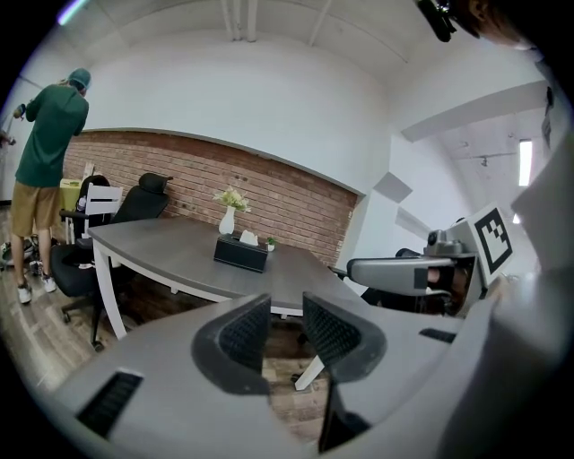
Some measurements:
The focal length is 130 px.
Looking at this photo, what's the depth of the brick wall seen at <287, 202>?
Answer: 115.2 cm, roughly.
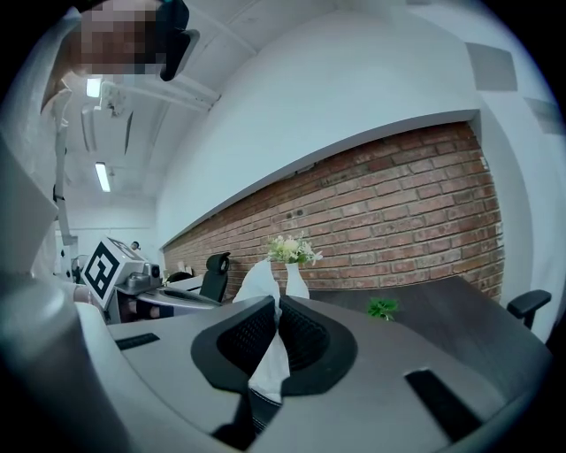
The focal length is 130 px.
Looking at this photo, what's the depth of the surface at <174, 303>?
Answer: 11.9 cm, roughly.
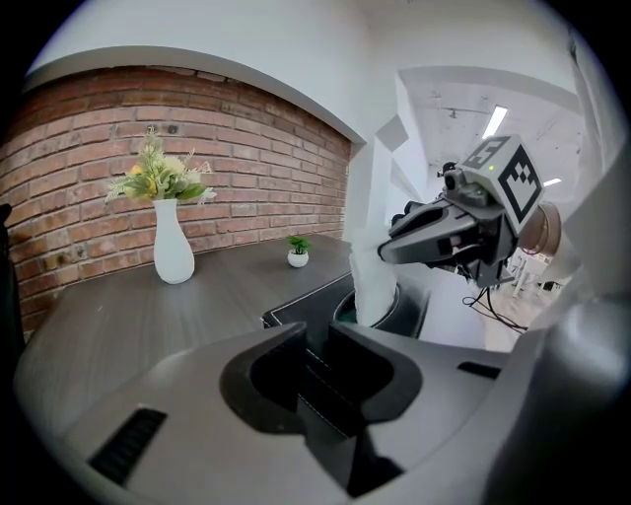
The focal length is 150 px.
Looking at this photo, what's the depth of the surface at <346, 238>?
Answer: 117.9 cm, roughly.
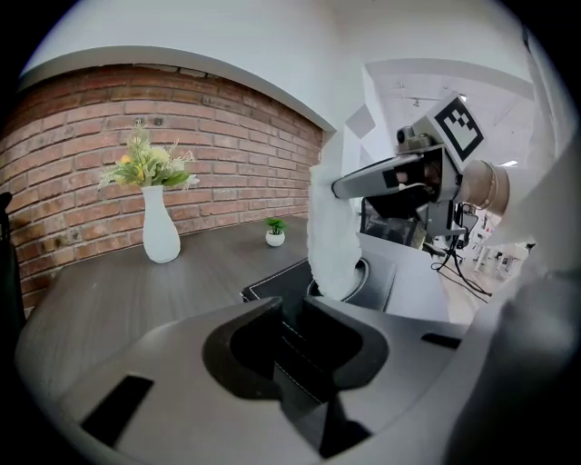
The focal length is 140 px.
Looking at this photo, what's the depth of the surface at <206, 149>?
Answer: 45.6 cm, roughly.
